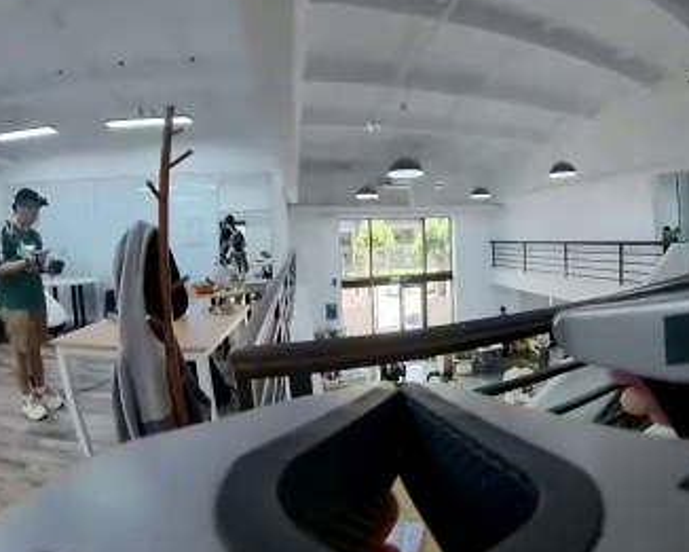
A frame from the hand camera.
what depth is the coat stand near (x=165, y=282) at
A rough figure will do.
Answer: 0.9 meters.
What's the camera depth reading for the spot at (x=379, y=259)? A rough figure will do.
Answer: 7.1 meters.
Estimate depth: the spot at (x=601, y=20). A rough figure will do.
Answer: 2.2 meters.
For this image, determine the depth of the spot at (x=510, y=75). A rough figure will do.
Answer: 3.8 meters.
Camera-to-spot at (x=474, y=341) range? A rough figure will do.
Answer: 0.9 meters.
